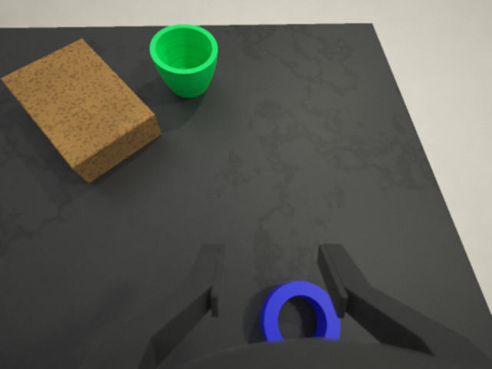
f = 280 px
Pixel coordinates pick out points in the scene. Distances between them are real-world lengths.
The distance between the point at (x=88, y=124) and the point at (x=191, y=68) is 8.9cm.
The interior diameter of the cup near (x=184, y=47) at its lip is 4.6cm.
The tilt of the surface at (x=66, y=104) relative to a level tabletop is 0°.
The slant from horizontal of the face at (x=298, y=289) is 0°.
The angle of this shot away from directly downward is 23°.
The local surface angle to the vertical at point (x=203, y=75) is 7°.
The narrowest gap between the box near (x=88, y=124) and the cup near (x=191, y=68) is 2.8cm.
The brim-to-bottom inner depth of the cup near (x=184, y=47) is 3.5cm.
